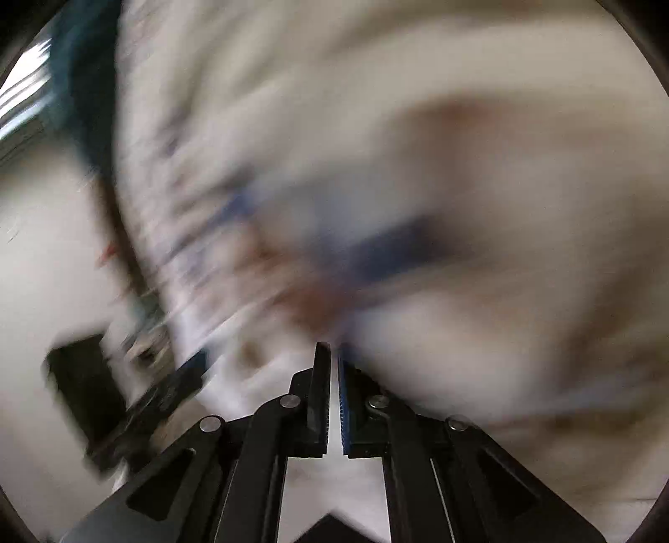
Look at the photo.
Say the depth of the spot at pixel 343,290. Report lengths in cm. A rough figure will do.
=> 9 cm
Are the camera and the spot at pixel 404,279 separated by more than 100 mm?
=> No
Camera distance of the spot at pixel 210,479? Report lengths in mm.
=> 47 mm
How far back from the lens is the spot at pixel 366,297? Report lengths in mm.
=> 84 mm
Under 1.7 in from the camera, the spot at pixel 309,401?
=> No
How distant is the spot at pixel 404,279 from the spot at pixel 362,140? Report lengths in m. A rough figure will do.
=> 0.04 m
